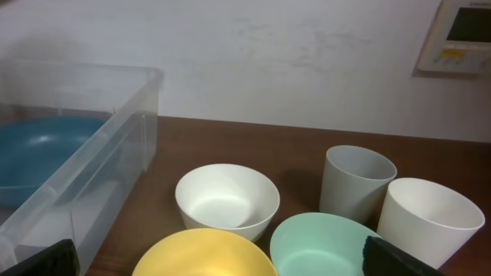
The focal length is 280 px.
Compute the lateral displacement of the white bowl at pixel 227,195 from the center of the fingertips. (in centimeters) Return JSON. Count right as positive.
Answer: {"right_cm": 1.6}
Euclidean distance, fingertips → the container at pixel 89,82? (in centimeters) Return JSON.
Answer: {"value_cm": 43.6}
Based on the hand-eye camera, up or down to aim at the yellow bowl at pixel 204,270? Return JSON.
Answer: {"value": "down"}
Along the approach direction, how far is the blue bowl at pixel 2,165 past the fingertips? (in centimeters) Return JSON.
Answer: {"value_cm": 27.8}
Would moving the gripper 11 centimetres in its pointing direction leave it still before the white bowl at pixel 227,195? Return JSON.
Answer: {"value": true}
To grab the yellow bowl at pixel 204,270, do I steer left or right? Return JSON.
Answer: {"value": "left"}
